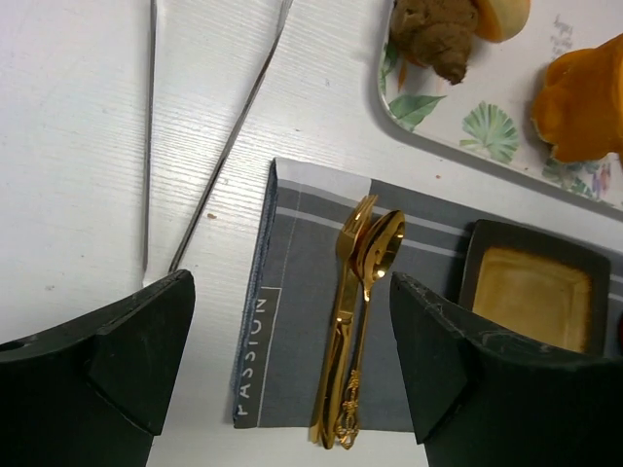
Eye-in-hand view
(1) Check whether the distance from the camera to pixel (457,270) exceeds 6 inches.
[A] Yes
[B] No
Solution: A
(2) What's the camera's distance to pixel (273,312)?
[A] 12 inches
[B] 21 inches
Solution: A
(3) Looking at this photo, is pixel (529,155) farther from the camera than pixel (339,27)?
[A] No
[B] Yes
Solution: B
